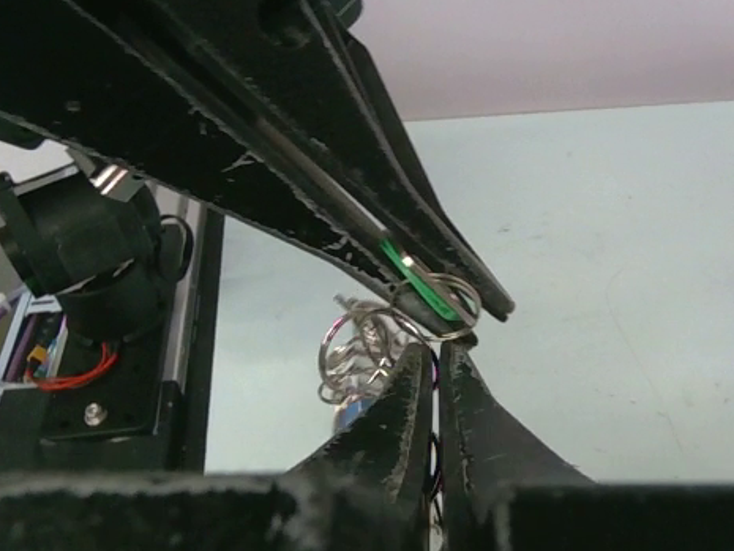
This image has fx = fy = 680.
1. The point at 234,337 is how far from the point at 714,158?
A: 482 mm
B: 729 mm
A
2. What depth would a depth sensor at the camera report for the point at 690,215?
A: 583 mm
B: 1191 mm
A
3. camera to the point at 213,138 distance pls
A: 247 mm
B: 1144 mm
C: 115 mm
D: 532 mm
C
